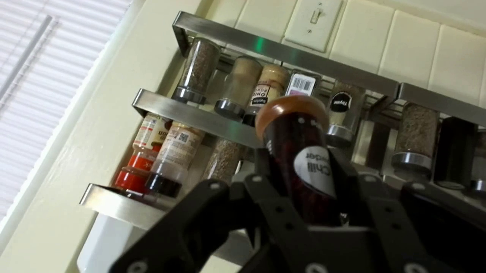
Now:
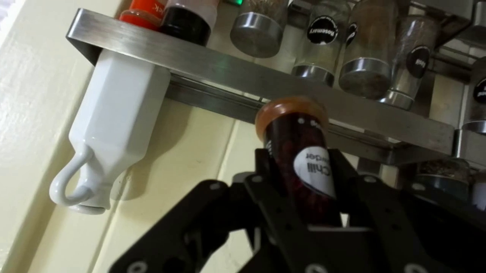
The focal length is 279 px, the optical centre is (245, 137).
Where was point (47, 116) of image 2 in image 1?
[65, 238]
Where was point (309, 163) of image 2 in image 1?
moved
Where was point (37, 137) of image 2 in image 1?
[57, 254]
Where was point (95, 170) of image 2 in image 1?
out of view
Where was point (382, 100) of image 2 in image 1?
hidden
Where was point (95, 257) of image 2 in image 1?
out of view
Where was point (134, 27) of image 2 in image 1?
[123, 198]
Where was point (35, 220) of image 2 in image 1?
out of view
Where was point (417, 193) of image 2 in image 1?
on the gripper
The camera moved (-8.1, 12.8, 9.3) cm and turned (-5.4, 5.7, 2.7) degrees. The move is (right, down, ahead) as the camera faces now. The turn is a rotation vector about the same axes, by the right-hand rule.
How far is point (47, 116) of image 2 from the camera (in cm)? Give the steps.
In image 1: (65, 238)
Lens distortion: small
Without the rotation = (65, 238) rotated by (5.4, -5.7, -2.7) degrees = (34, 224)
Parallax in y = 224 - 116 = 108 px
Pixels from centre = 224 - 137 = 87 px
Depth = (focal length · move down - pixels from centre · move ahead) / parallax = (279 · 12.8 - 87 · 9.3) / 108 = (3571.2 - 809.1) / 108 = 2762.1 / 108 = 25.6 cm
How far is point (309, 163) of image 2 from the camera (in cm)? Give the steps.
In image 1: it moved, so can't triangulate
Depth by eye ≈ 14.0 cm
